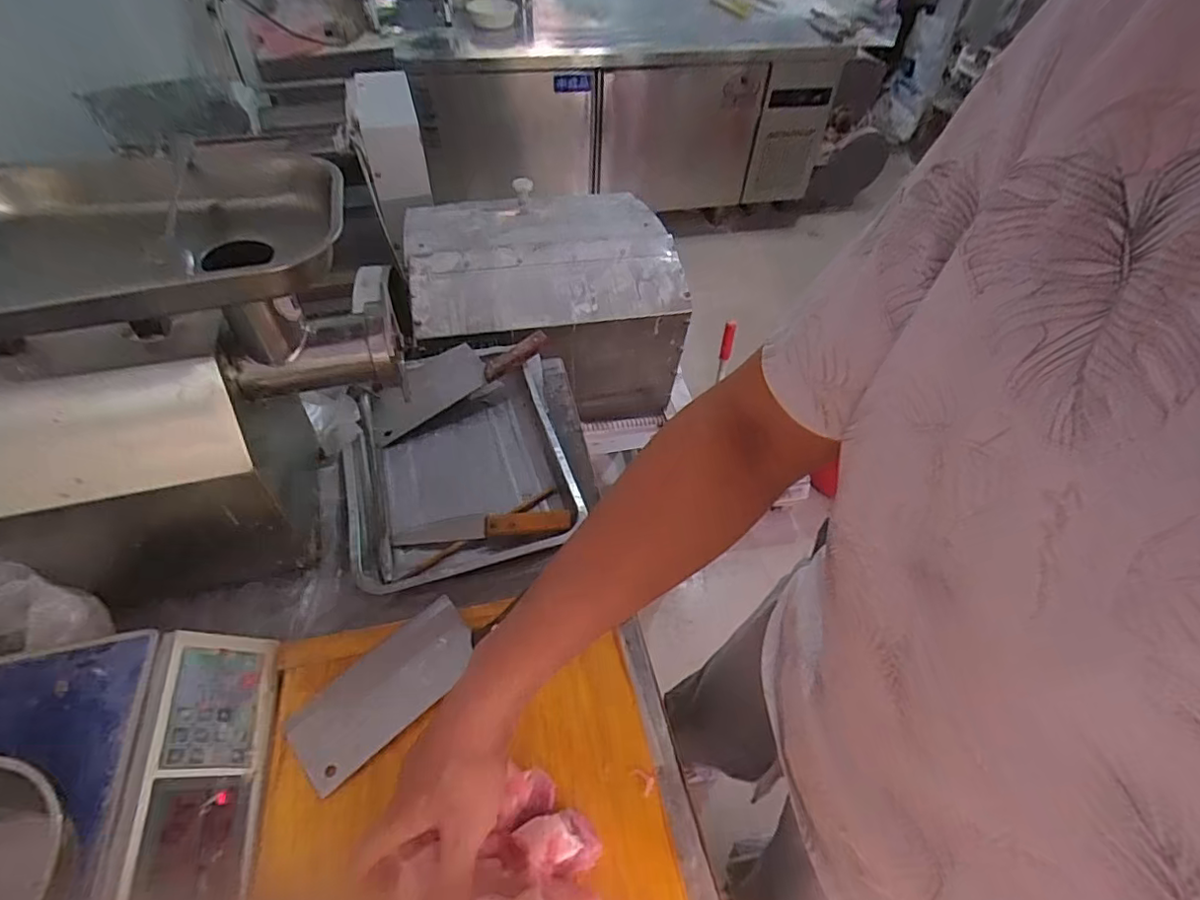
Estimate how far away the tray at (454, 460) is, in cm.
82.3
